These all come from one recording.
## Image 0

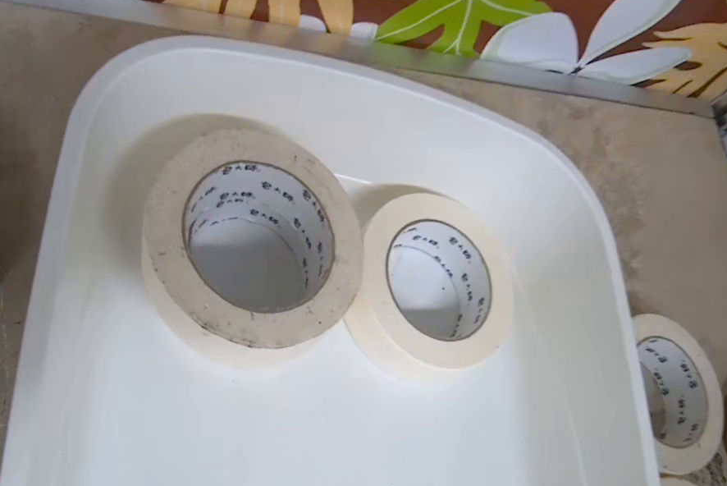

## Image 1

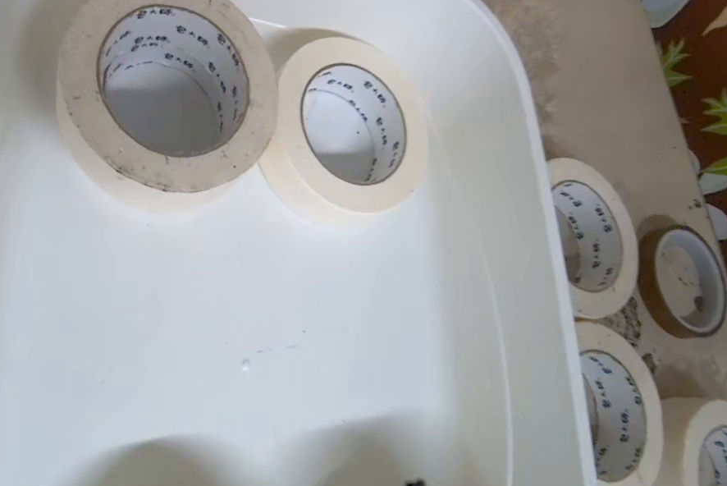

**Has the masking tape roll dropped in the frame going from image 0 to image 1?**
no

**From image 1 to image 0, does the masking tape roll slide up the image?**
no

